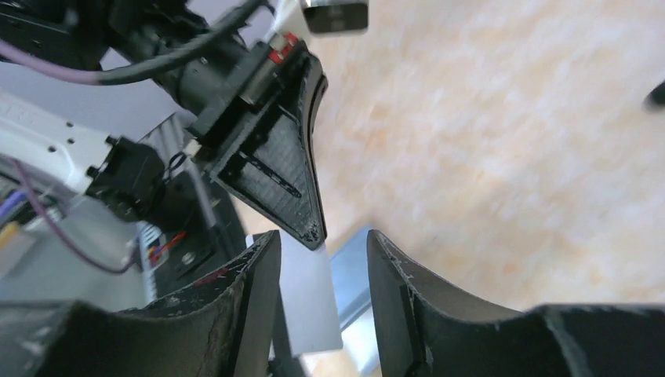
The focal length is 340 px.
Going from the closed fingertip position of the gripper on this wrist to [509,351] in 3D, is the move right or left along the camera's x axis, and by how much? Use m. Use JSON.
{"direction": "right", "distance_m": 0.025}

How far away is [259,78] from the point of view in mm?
200

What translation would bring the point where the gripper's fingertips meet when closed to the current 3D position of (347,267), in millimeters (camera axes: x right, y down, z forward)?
(19, 59, 205)

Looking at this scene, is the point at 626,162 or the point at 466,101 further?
the point at 466,101

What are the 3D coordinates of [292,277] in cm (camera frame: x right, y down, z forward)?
(-2.8, 5.9, 23.0)

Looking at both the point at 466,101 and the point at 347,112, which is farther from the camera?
the point at 347,112

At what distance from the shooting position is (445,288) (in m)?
0.085

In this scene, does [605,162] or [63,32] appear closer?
[63,32]

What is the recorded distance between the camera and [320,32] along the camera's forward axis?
237 millimetres

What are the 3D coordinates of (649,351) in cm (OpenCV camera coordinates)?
(2.9, 1.5, 3.1)

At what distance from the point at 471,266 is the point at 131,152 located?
1.344ft

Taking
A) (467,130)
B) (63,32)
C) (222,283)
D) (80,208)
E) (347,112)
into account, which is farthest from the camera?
(80,208)

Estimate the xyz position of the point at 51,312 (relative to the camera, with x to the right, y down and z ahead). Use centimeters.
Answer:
(-2.7, 1.2, 3.2)

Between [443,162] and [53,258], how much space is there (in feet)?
2.282

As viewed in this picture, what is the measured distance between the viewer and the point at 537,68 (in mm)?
395

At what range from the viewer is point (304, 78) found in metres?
0.207

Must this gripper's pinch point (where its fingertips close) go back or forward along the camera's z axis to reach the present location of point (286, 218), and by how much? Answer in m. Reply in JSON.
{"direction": "forward", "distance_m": 0.073}

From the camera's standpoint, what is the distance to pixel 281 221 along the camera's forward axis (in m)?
0.221

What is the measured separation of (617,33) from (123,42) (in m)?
0.489

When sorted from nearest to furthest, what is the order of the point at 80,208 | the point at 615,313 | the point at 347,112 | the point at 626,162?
the point at 615,313
the point at 626,162
the point at 347,112
the point at 80,208

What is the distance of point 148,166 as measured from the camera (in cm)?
42.7

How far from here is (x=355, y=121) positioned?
0.477 metres

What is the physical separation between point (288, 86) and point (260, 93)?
21mm

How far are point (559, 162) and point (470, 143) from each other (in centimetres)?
8.8

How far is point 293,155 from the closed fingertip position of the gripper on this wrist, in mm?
85

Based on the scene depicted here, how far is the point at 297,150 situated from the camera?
21.9 cm

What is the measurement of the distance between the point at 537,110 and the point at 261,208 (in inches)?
12.72
